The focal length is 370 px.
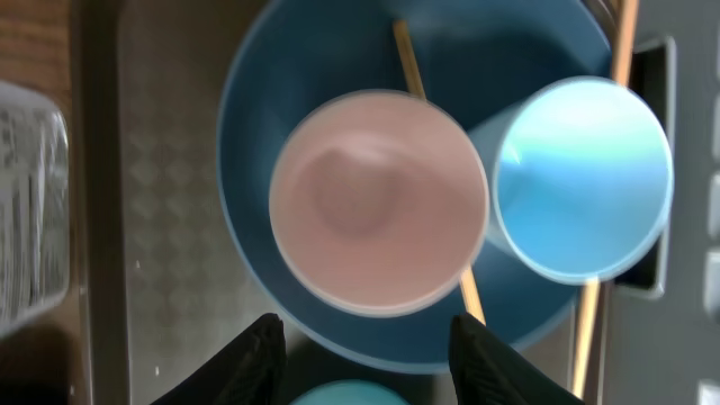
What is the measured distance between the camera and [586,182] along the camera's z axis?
0.535 ft

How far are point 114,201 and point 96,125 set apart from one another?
4.1 cm

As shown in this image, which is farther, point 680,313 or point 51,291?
point 680,313

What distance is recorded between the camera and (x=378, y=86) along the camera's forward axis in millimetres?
206

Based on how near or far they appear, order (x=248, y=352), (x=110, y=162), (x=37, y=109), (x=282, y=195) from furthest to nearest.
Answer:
(x=110, y=162) → (x=37, y=109) → (x=282, y=195) → (x=248, y=352)

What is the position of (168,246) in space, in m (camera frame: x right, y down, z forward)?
(-0.107, 0.024, 0.199)

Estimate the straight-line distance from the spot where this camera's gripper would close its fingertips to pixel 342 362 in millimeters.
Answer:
138

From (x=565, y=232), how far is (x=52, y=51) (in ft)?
0.871

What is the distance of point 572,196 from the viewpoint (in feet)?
0.553

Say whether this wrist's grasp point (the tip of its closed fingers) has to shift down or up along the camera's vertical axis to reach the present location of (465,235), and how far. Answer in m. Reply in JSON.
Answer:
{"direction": "up", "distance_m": 0.022}

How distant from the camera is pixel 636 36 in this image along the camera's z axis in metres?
0.219

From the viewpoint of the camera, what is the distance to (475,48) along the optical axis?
206 millimetres

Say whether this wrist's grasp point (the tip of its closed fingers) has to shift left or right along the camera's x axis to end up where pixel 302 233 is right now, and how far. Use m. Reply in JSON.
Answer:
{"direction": "left", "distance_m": 0.020}

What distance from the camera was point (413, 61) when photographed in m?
0.194

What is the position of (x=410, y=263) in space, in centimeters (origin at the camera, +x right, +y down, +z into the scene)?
(1.7, 2.2, 13.4)

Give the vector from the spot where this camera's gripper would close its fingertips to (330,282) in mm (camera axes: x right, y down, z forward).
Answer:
(-10, -6, 32)

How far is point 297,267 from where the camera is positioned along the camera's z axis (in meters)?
0.124

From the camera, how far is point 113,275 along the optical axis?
0.196m

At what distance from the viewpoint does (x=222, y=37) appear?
195 mm

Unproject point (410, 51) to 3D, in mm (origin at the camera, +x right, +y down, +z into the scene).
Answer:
(25, -81, 195)

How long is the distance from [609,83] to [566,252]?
67mm

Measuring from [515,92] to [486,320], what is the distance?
0.417ft

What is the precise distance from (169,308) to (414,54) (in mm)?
197

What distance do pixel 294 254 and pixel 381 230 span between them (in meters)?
0.034

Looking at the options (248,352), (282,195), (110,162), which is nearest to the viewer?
(248,352)

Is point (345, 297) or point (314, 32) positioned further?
point (314, 32)
